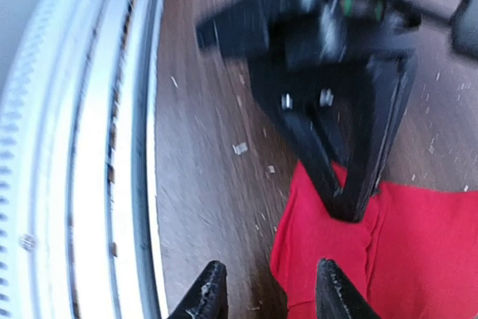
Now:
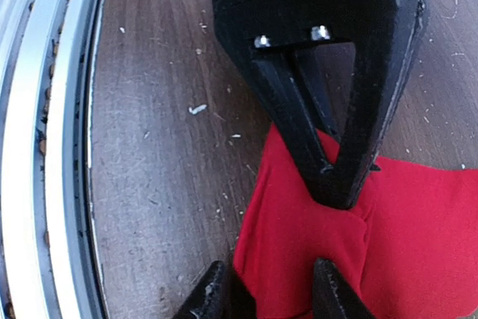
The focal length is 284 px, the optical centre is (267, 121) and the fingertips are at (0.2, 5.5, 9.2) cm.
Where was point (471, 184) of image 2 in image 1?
[470, 203]
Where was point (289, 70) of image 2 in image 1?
[309, 119]
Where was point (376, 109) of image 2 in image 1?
[369, 149]
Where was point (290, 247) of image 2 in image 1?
[312, 253]
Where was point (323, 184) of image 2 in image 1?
[336, 204]
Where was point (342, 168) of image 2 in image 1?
[349, 191]
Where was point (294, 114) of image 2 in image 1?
[313, 152]
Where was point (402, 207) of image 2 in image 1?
[406, 223]
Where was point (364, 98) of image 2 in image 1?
[359, 141]
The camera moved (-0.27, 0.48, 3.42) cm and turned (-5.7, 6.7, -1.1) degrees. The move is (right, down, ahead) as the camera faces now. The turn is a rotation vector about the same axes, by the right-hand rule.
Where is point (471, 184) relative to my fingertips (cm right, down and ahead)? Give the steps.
Match in image 1: (470, 203)
Lens distortion: too large to triangulate
Depth by eye: about 12.7 cm
Right of the camera: about 11.4 cm
Down from the camera: about 3.5 cm
From the fingertips = (right, down, depth) - fingertips = (11.4, 3.5, 12.7) - (0.2, 5.5, 9.2) = (11.2, -2.0, 3.5) cm
Between the fingers? no
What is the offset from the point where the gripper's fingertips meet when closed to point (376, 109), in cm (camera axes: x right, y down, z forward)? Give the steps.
Match in image 1: (369, 149)
Lens distortion: small
Without the rotation = (369, 149) rotated by (5.7, -6.7, 1.1) degrees = (332, 122)
Parallax in x = 332 - 376 = -44 px
Pixels from centre = 332 - 267 = 65 px
Depth = (focal length * move right - pixels from centre * move ahead) / parallax = (284 * (-0.27) - 65 * 3.42) / (-44) = (-76.68 - 222.3) / (-44) = -298.98 / (-44) = 6.8 cm
Right of the camera: about 2.8 cm
Down from the camera: about -0.3 cm
From the fingertips = (right, down, depth) - fingertips = (2.8, -0.3, 6.8) - (0.2, 5.5, 9.2) = (2.6, -5.8, -2.4) cm
Between the fingers? no
